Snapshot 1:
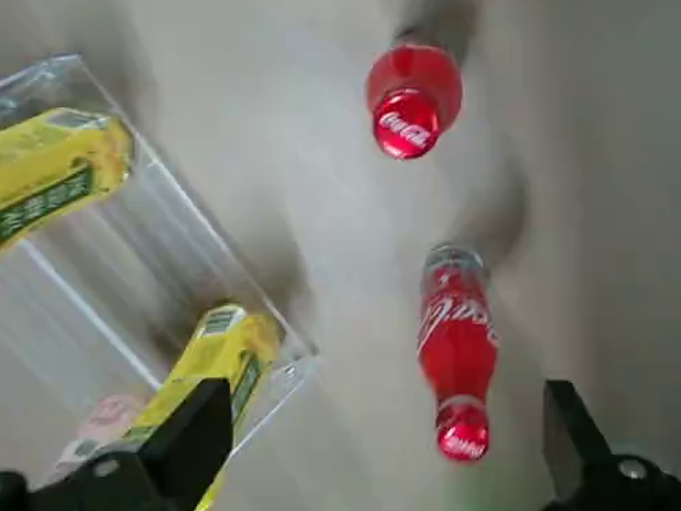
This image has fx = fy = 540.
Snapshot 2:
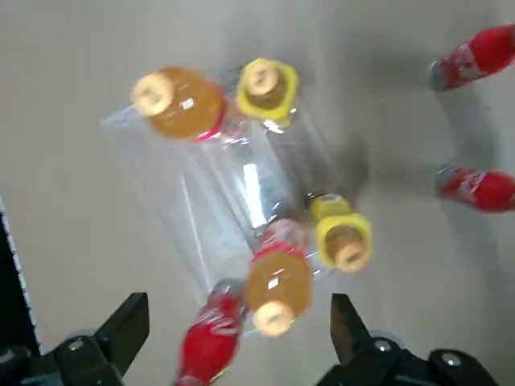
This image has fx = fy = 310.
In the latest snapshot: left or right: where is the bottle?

Right

